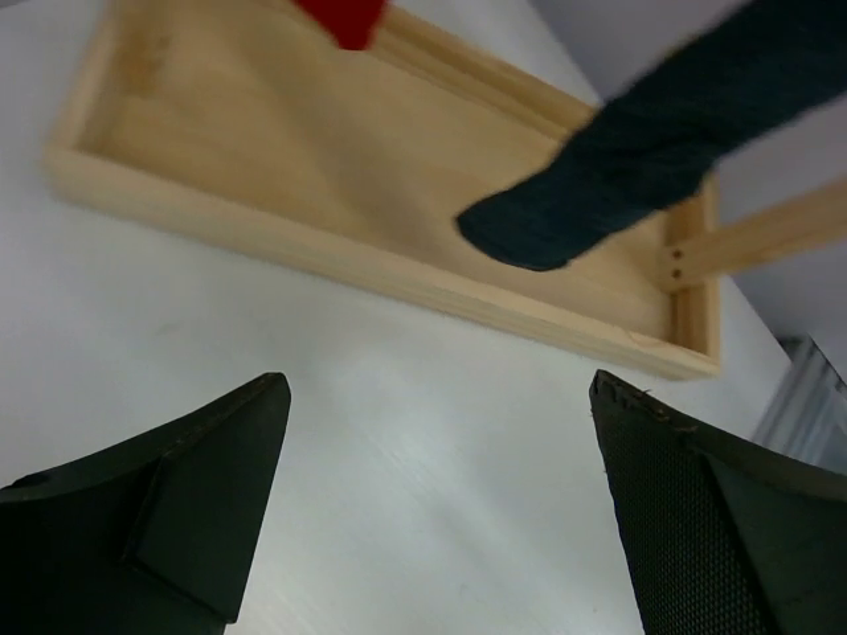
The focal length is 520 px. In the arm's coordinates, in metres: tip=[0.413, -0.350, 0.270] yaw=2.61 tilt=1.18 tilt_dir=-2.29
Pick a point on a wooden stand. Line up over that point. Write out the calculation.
Wooden stand: pixel (219, 125)
Where the gripper would land: (294, 430)
Error right in the image: about -0.075 m
Error up in the image: about 0.225 m
Image right, in the arm's axes = (cos(yaw), sin(yaw)) = (cos(2.61), sin(2.61)) = (-0.862, 0.507)
Image up, in the arm's axes = (-sin(yaw), cos(yaw)) = (-0.507, -0.862)
Move = error right * image right + error up * image up = -0.075 * (-0.862, 0.507) + 0.225 * (-0.507, -0.862) = (-0.049, -0.232) m
Goal = tip + move = (0.413, -0.350) + (-0.049, -0.232) = (0.364, -0.582) m
Distance to move = sqrt((-0.049)^2 + (-0.232)^2) = 0.237 m
Lined up to begin with (within 0.02 m)? 0.237 >= 0.02, so no
